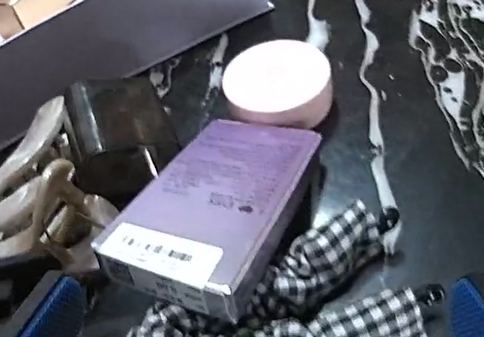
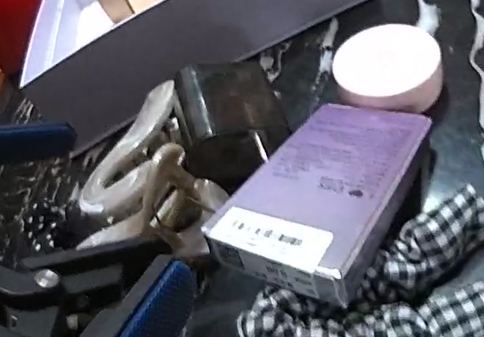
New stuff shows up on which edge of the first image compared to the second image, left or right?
right
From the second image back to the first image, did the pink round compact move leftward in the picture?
yes
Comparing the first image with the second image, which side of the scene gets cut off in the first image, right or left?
left
